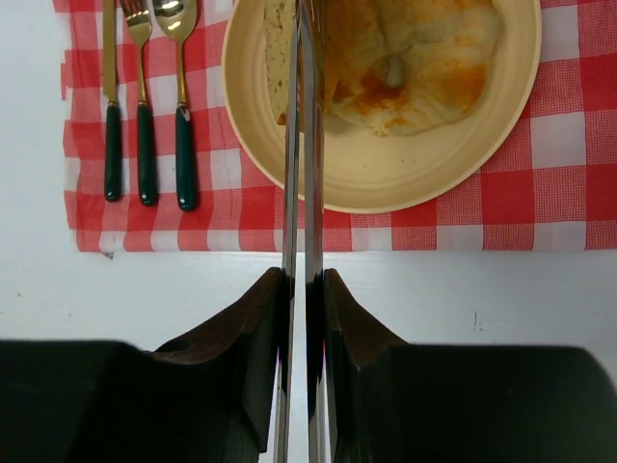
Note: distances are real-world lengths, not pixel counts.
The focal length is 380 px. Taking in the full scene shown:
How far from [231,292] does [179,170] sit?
10.6cm

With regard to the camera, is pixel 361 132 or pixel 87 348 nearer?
pixel 87 348

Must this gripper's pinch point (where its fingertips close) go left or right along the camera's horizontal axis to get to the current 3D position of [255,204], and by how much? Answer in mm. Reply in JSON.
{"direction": "left", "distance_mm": 40}

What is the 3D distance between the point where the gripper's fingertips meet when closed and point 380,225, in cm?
12.0

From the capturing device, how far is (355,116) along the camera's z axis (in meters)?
0.246

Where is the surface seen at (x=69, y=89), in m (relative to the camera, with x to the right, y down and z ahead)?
(-0.220, -0.124, 0.333)

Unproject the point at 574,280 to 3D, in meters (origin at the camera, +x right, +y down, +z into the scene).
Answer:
(0.160, 0.032, 0.234)

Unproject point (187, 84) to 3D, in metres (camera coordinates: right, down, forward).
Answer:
(-0.104, -0.116, 0.302)

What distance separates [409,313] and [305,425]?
12.2cm

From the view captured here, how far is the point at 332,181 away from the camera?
262mm

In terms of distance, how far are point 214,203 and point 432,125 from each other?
0.171 meters

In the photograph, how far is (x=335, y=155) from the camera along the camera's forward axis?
0.264 metres

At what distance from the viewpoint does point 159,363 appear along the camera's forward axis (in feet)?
0.138

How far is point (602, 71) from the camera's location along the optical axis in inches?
8.63

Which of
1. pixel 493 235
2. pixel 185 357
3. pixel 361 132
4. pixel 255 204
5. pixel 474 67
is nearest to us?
pixel 185 357

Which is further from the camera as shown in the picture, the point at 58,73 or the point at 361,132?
the point at 58,73

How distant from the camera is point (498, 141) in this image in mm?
217

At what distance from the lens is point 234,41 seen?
26.2cm

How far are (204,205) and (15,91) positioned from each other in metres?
0.241

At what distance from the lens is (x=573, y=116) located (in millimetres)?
223

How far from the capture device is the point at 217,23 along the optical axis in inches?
11.42

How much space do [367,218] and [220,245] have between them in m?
0.116

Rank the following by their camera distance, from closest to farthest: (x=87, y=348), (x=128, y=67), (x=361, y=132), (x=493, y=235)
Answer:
1. (x=87, y=348)
2. (x=493, y=235)
3. (x=361, y=132)
4. (x=128, y=67)

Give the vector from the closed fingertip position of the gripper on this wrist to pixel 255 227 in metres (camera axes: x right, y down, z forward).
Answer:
(-0.039, -0.020, 0.132)

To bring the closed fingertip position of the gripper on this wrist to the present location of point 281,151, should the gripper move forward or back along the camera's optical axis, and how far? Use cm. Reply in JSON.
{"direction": "forward", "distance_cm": 11.7}

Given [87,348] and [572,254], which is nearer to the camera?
[87,348]

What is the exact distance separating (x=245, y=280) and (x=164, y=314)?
8.6cm
